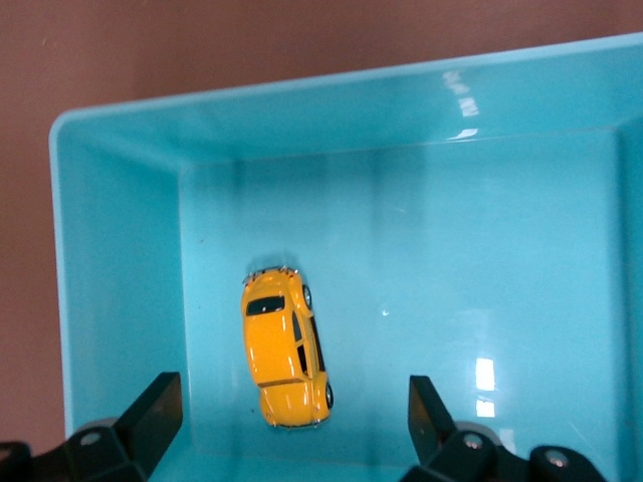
Width of the yellow beetle car at <279, 328> please. -> Around 0.047 metres
What's your best estimate of how long the yellow beetle car at <279, 328> is? -> Around 0.101 metres
Distance of the yellow beetle car at <279, 328> from the lens? -> Around 0.232 metres
